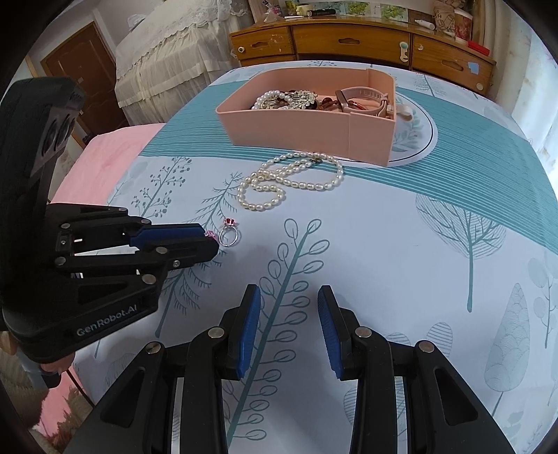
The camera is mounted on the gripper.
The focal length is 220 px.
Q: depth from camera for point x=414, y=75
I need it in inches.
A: 10.3 in.
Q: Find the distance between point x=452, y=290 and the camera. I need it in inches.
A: 4.4 in.
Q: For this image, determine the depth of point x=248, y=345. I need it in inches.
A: 3.1 in.
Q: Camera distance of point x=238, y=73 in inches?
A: 14.4 in.
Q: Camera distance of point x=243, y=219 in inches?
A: 6.7 in.
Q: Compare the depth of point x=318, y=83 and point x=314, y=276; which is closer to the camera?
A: Point x=314, y=276.
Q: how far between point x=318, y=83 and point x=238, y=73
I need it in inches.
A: 10.6 in.
